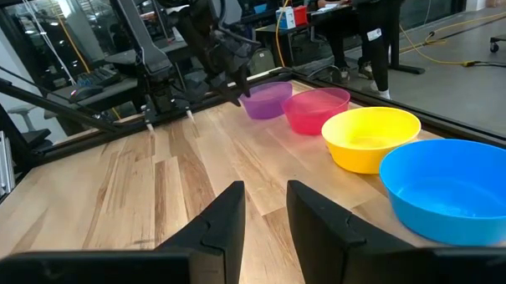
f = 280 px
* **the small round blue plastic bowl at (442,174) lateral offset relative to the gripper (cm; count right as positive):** +21.1
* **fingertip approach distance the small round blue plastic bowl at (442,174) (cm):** 17.8
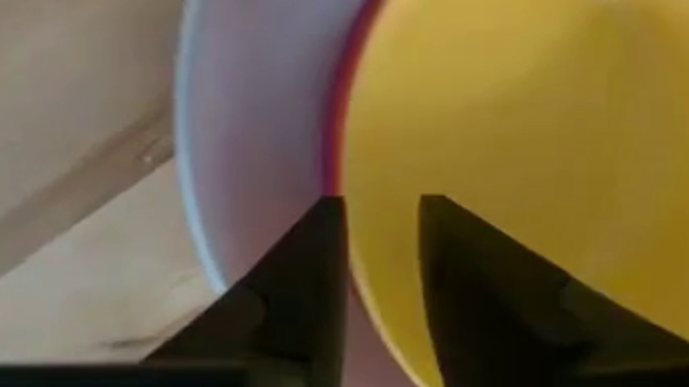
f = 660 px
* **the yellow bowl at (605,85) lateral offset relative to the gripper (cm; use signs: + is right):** +5.9
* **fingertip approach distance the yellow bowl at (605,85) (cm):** 6.2
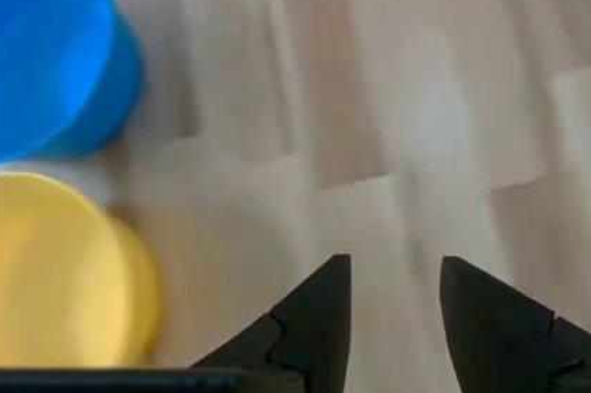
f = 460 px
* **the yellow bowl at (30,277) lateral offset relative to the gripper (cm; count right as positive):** -18.5
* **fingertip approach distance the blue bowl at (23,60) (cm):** 17.4
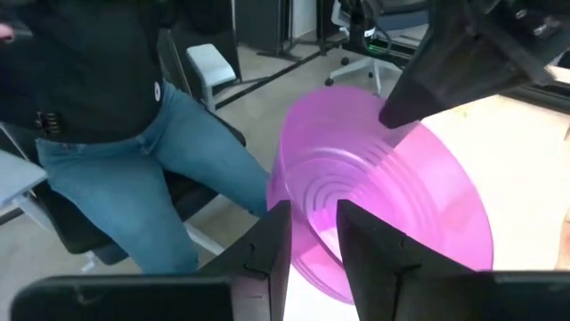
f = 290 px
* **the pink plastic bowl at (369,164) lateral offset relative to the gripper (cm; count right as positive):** +4.1
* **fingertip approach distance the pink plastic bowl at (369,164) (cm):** 8.3
